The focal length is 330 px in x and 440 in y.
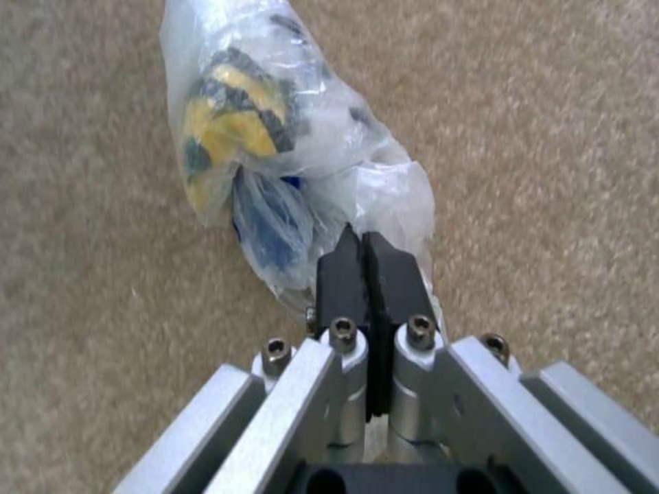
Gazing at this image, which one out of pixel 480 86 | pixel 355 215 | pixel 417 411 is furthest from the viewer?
pixel 480 86

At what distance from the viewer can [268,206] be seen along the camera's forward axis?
0.141 meters

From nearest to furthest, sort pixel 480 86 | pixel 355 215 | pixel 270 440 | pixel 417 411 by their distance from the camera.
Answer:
pixel 270 440
pixel 417 411
pixel 355 215
pixel 480 86

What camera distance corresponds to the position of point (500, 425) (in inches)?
2.66

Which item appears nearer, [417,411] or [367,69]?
[417,411]

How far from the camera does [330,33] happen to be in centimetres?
18.8

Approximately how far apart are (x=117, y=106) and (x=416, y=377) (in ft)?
0.572

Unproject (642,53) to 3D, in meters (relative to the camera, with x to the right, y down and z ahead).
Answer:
(0.173, -0.081, 0.185)

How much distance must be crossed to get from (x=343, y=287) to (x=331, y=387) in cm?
3.4

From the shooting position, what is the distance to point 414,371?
9.3 centimetres

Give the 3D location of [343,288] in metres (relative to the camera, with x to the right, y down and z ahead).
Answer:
(0.004, 0.010, 0.112)

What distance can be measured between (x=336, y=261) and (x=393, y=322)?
3.0 centimetres

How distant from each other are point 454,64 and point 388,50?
0.036 meters

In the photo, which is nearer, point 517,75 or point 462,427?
point 462,427

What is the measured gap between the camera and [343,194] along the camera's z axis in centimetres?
13.5

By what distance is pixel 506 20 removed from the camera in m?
0.186

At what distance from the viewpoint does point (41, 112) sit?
0.544 feet

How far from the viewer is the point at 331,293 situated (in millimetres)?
110

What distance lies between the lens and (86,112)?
0.167 metres

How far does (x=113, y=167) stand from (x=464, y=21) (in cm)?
19.3

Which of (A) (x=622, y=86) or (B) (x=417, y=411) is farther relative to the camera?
(A) (x=622, y=86)

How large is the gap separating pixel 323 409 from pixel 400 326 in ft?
0.107

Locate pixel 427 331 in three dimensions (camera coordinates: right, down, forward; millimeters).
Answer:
(27, 18, 94)
